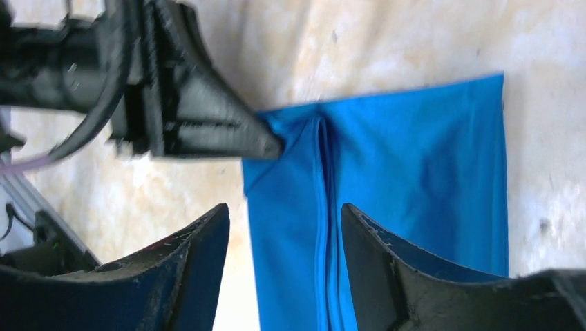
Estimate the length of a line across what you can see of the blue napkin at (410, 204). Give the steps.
Real span ≈ 17.8 cm
Opposite edges: (250, 223), (506, 193)
Apparent span = √((506 − 250)² + (223 − 193)²) = 258 px
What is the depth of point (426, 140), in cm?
17.0
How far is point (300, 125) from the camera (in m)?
0.213
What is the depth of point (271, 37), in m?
0.220
